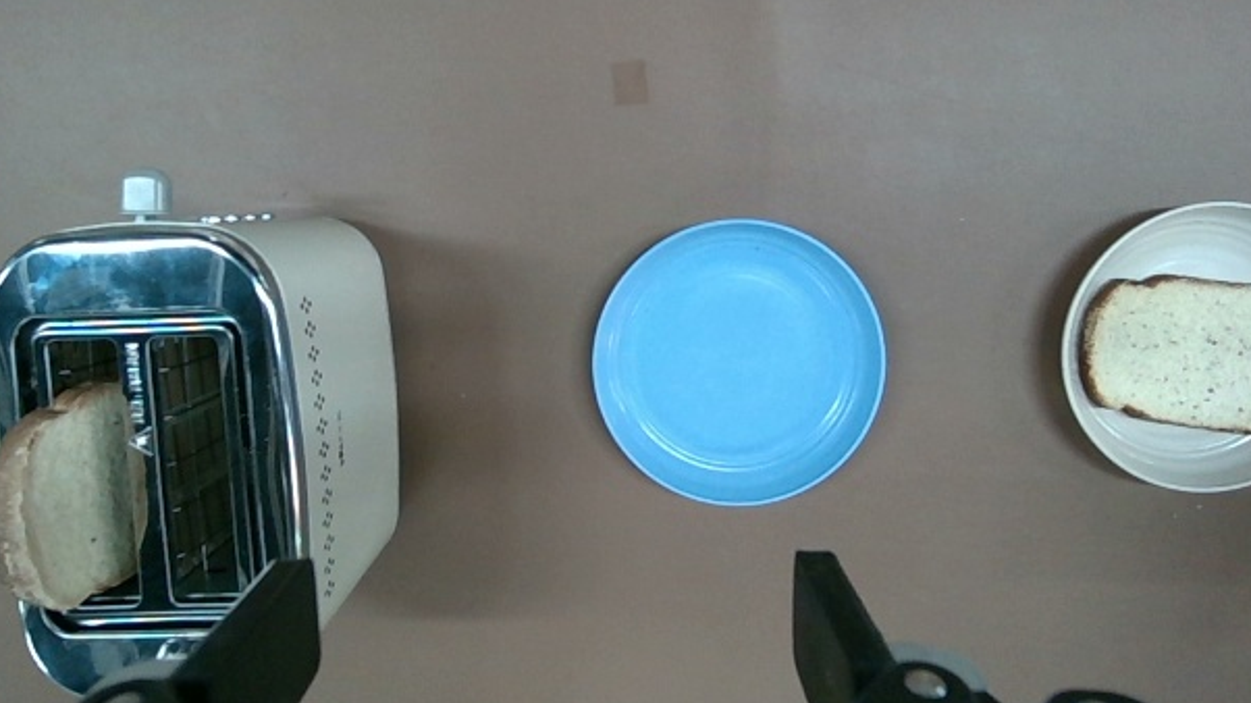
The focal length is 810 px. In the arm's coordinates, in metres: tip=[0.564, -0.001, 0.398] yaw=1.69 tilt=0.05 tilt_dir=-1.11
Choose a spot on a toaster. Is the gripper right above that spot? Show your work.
Toaster: at (314, 406)
Where the gripper would land: (622, 300)
Error right in the picture ≈ -0.159 m
Error up in the picture ≈ -0.034 m
Picture right, in the arm's axes = (cos(yaw), sin(yaw)) = (cos(1.69), sin(1.69)) = (-0.119, 0.993)
Picture up, in the arm's axes = (-sin(yaw), cos(yaw)) = (-0.993, -0.119)
Move = error right × picture right + error up × picture up = -0.159 × (-0.119, 0.993) + (-0.034) × (-0.993, -0.119) = (0.053, -0.154) m
Goal = tip + move = (0.564, -0.001) + (0.053, -0.154) = (0.617, -0.155) m
Distance to move = √(0.053² + (-0.154)²) = 0.163 m
Lined up (within 0.02 m)? 0.163 ≥ 0.02, so no
